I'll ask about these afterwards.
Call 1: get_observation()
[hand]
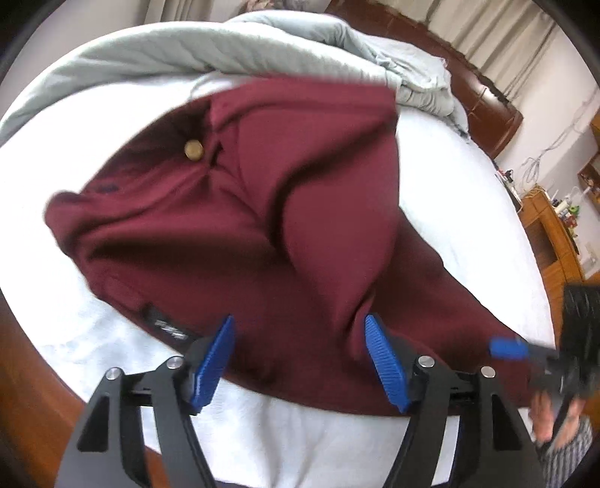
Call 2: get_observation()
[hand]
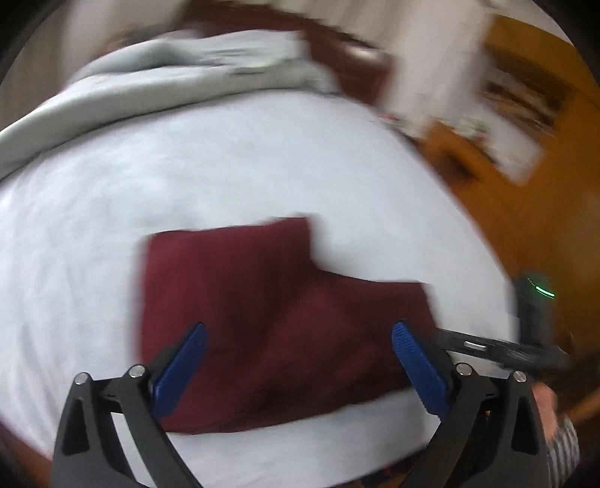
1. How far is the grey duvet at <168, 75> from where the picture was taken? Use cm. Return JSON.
{"result_cm": 45.6}
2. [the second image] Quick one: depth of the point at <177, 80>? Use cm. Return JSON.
{"result_cm": 47.5}
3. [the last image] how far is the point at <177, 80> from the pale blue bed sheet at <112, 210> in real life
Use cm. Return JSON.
{"result_cm": 52.8}
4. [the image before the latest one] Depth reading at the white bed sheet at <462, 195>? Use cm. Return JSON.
{"result_cm": 52.7}
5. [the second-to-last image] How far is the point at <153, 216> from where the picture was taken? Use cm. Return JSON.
{"result_cm": 15.3}
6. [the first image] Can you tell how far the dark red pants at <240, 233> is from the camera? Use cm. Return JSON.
{"result_cm": 16.2}
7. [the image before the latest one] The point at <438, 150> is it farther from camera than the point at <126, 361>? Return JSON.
{"result": true}
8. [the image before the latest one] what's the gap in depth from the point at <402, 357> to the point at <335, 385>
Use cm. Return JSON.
{"result_cm": 7.9}
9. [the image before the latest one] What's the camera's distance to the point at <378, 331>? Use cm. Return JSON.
{"result_cm": 9.8}
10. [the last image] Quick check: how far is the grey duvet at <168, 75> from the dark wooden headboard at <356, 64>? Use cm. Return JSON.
{"result_cm": 162.2}
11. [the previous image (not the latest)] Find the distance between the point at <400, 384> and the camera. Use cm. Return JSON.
{"result_cm": 6.6}
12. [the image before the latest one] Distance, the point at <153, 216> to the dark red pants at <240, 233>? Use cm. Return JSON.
{"result_cm": 7.3}
